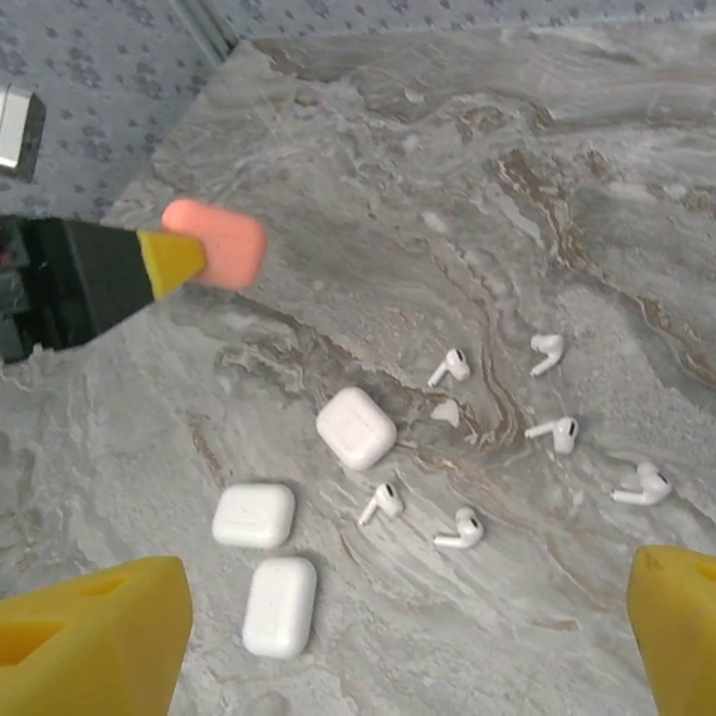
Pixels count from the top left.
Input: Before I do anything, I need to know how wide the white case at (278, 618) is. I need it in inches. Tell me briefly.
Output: roughly 1.6 inches
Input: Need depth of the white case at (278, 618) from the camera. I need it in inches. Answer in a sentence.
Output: Its depth is about 13.9 inches.
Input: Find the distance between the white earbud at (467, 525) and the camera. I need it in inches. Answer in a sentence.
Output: That's 13.7 inches.
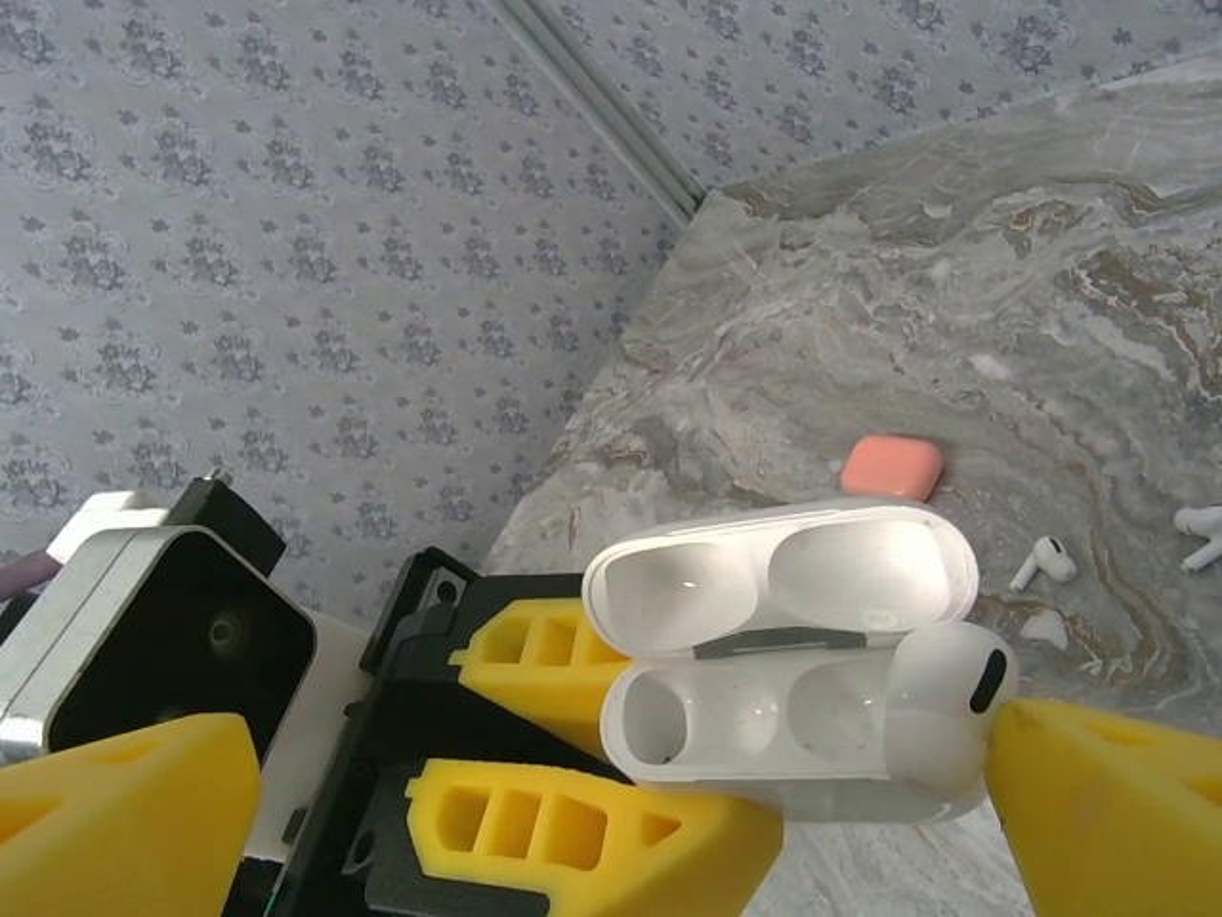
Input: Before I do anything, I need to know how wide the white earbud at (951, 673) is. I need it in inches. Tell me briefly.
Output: roughly 0.5 inches
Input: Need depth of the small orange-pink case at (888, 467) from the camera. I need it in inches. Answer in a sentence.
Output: Its depth is about 17.8 inches.
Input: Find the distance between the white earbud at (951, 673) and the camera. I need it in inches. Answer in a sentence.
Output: That's 3.7 inches.
